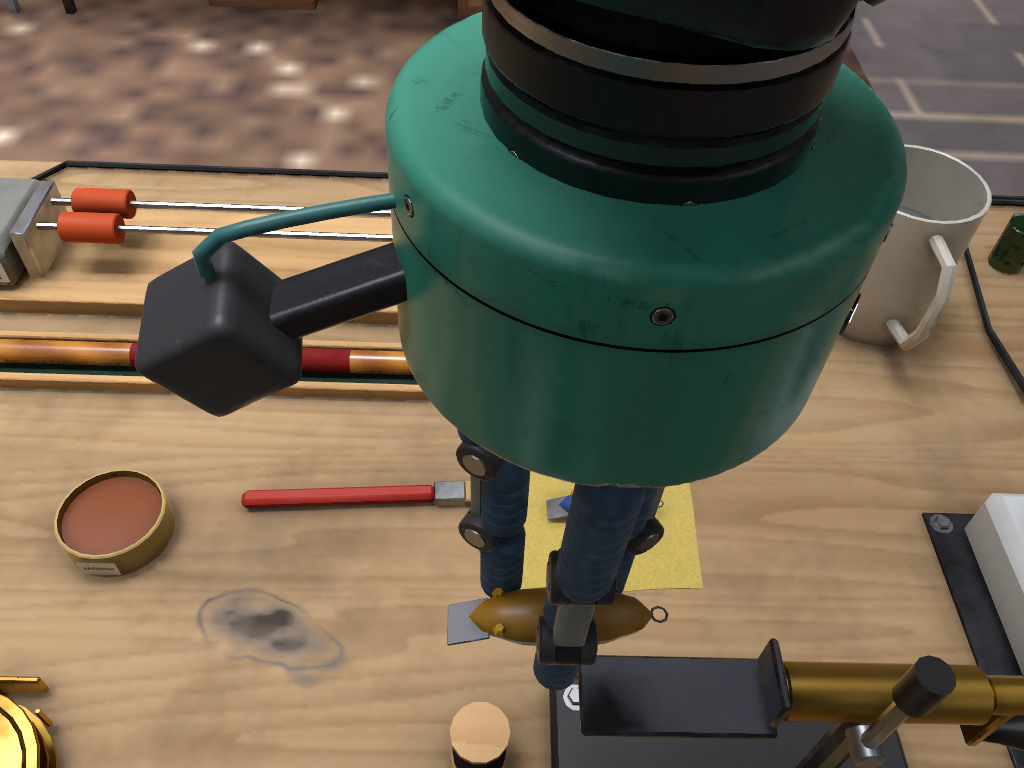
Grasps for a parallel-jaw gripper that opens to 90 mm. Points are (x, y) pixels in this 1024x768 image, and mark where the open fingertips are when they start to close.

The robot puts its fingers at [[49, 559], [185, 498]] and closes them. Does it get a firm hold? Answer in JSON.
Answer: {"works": true}

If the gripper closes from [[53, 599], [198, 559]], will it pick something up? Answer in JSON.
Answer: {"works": false, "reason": "slips"}

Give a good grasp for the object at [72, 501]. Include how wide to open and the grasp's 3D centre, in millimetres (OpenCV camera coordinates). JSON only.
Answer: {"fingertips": [[50, 564], [185, 495]], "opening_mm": 90, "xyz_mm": [-257, 95, 567]}

